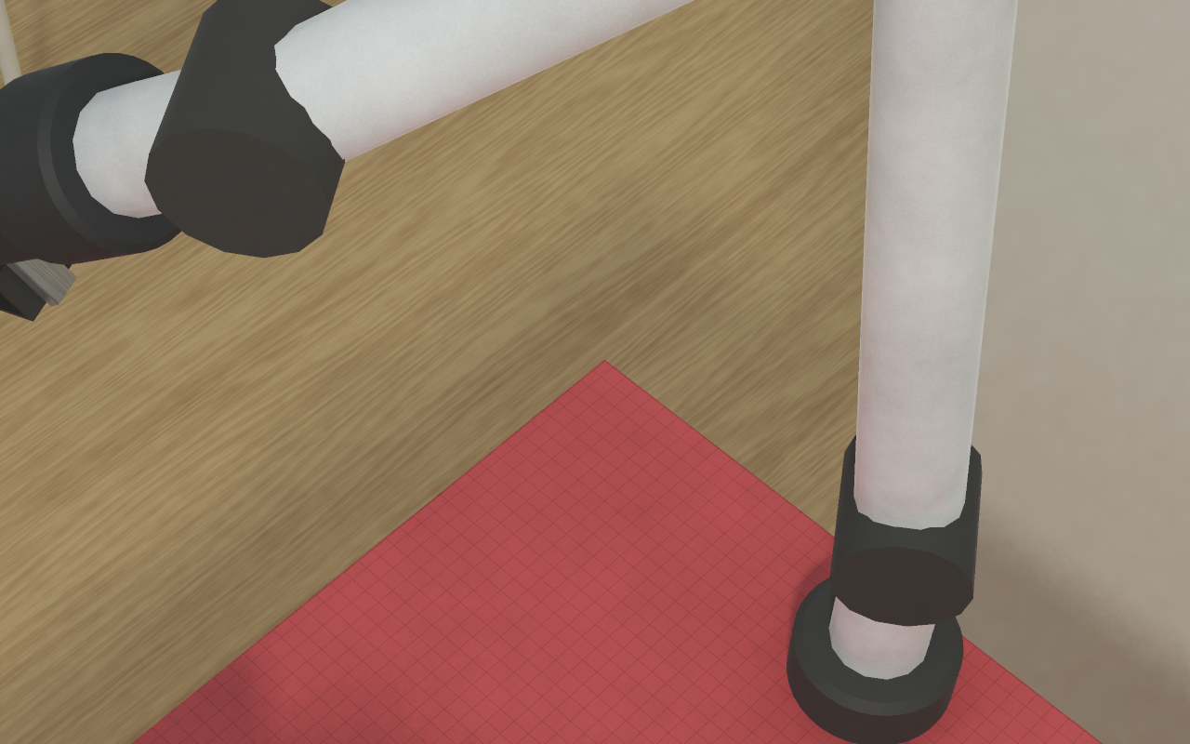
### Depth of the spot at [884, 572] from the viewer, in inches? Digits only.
35.7

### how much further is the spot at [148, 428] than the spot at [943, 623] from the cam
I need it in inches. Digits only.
39.5

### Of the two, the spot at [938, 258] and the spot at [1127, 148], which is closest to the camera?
spot at [938, 258]

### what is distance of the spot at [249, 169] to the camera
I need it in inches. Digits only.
26.9

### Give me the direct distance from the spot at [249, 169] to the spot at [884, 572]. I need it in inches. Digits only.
13.4

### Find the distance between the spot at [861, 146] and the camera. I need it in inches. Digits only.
88.4

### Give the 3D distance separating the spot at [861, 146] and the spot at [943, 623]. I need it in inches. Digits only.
50.6

